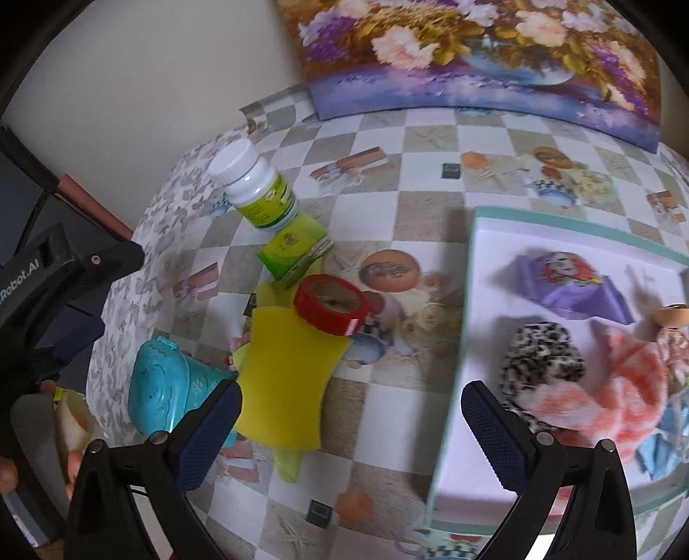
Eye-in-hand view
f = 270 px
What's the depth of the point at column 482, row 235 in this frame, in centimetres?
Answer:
19.6 centimetres
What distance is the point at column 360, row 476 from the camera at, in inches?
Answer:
6.6 inches
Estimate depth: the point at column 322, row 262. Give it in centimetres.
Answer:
24.5 centimetres
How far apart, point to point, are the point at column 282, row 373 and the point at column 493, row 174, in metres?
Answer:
0.267 metres
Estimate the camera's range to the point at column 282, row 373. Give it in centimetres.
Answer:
16.6 centimetres
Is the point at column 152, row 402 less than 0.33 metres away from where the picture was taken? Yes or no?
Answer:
yes
